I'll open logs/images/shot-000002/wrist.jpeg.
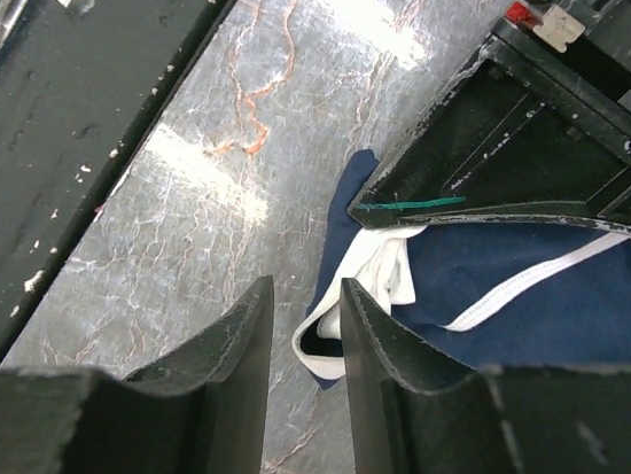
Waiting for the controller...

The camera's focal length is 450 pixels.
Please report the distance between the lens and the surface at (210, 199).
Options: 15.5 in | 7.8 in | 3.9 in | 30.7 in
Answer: 7.8 in
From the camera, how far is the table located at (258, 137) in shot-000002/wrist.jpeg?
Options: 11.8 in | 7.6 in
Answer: 7.6 in
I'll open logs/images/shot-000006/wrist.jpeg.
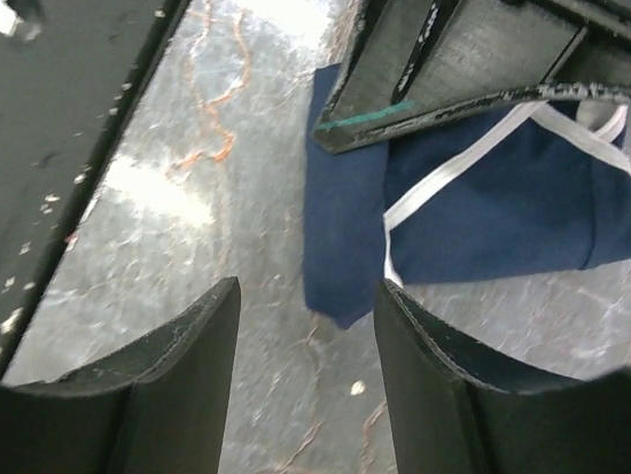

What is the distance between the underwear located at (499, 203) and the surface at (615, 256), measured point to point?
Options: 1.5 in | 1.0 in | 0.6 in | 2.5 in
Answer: 2.5 in
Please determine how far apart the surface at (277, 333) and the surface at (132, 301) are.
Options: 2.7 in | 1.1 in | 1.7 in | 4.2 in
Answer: 2.7 in
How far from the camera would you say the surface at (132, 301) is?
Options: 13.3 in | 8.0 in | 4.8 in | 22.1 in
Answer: 8.0 in
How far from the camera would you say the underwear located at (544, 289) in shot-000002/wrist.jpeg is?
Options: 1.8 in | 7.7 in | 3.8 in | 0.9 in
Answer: 7.7 in
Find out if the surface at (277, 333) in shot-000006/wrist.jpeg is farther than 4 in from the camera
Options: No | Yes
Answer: Yes
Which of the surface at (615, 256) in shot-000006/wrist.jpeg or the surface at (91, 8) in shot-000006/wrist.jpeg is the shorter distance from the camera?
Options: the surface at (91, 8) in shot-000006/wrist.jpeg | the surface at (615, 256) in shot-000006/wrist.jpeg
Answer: the surface at (91, 8) in shot-000006/wrist.jpeg
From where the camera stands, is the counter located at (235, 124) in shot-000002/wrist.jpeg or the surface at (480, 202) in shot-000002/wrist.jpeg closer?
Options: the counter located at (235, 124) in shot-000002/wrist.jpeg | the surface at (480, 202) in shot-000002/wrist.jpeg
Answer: the surface at (480, 202) in shot-000002/wrist.jpeg
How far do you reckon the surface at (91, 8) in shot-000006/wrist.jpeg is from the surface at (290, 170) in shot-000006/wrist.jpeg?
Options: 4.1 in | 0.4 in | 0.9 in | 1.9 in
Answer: 4.1 in
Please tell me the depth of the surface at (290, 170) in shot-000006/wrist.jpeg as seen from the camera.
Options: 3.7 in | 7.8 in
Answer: 7.8 in
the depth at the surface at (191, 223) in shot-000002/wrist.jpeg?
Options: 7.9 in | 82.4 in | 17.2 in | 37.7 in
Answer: 7.9 in
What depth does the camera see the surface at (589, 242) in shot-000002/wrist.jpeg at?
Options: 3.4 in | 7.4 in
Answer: 7.4 in
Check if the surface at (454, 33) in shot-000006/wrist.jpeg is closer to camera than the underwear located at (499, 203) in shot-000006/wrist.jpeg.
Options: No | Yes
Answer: Yes
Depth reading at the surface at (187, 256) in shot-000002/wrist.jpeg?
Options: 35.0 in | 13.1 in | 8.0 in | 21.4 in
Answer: 8.0 in
